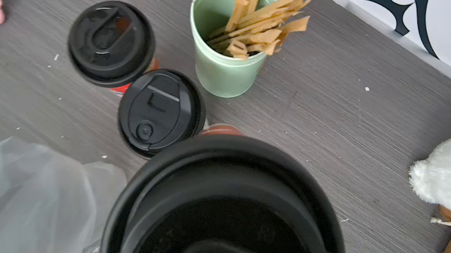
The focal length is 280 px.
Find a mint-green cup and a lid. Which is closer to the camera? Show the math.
Mint-green cup: at (225, 74), depth ≈ 35.4 cm
Lid: at (111, 35), depth ≈ 28.0 cm
Comparison: 28.0 < 35.4
Closer to the camera: lid
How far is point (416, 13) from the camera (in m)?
0.483
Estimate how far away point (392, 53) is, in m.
0.505
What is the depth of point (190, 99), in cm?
27.1
